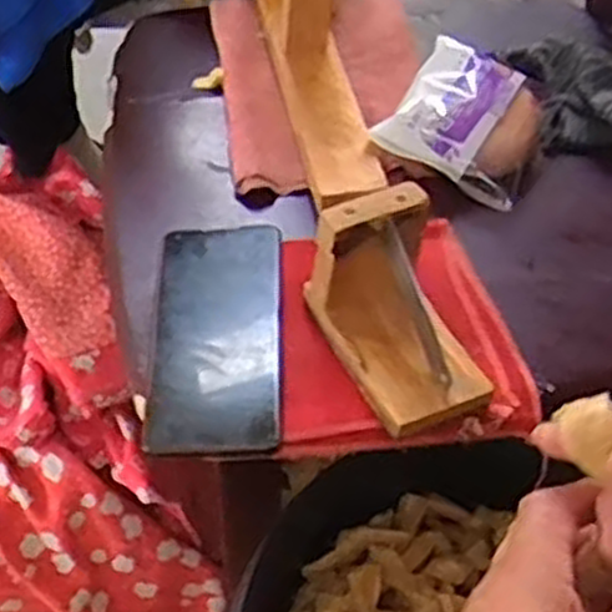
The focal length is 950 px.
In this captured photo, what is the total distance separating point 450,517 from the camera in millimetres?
645

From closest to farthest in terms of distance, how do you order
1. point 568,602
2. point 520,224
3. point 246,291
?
point 568,602 < point 246,291 < point 520,224

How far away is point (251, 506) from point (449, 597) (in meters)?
0.156

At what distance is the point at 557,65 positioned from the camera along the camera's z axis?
2.402ft

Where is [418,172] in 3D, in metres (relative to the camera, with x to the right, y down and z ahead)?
(0.074, -0.090, 0.665)

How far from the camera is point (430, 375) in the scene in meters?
0.537

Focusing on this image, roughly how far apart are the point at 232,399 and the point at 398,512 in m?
0.167

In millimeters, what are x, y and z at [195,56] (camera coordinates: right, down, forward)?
(-88, -195, 755)

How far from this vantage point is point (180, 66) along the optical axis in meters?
0.750

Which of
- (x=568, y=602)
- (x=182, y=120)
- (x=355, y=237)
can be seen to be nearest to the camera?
(x=568, y=602)

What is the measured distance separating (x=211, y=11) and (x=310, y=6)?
130mm

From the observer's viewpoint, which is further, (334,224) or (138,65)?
(138,65)

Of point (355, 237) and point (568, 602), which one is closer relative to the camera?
point (568, 602)

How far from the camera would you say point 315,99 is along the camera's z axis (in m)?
0.700

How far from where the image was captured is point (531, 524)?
372 mm

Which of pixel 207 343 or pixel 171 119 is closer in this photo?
pixel 207 343

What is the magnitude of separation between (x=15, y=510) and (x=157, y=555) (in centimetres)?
13.2

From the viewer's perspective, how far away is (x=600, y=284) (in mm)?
624

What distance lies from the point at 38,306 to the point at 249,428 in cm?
31.9

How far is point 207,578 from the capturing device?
84.2 cm

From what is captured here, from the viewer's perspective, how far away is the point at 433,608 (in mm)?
568

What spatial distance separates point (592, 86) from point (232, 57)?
0.862 feet

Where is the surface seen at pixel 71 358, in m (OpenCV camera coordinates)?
(-0.189, 0.042, 0.750)
